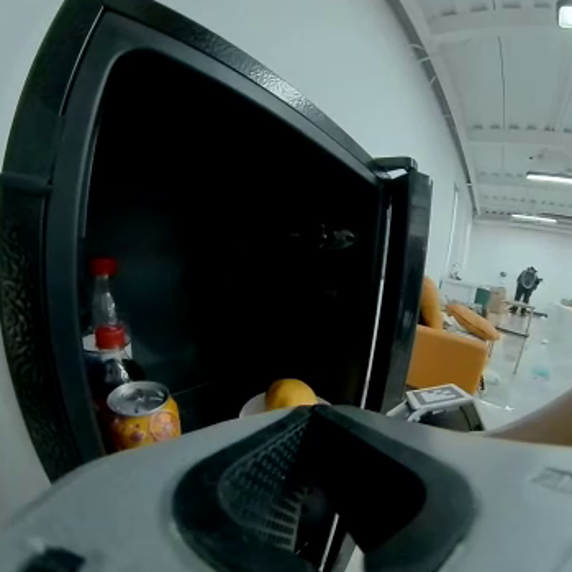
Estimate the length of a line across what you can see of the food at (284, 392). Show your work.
Actual span: about 6.2 cm
Opposite edges: (266, 395), (312, 390)
Span in the image = sqrt((312 - 266)^2 + (395 - 390)^2) = 46 px
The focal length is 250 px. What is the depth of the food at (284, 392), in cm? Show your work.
Depth = focal length * actual span / span in the image = 250 * 6.2 / 46 = 33.7 cm
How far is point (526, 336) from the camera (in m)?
1.840
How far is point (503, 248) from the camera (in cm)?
416.4
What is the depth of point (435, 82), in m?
1.787
